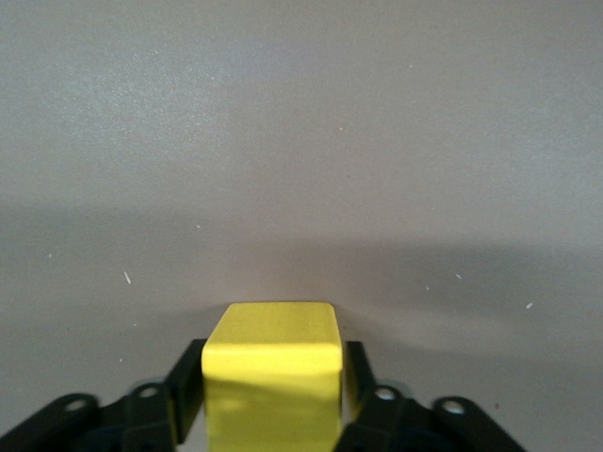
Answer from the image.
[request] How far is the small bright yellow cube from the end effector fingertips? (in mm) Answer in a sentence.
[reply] The distance from the fingertips to the small bright yellow cube is 40 mm.
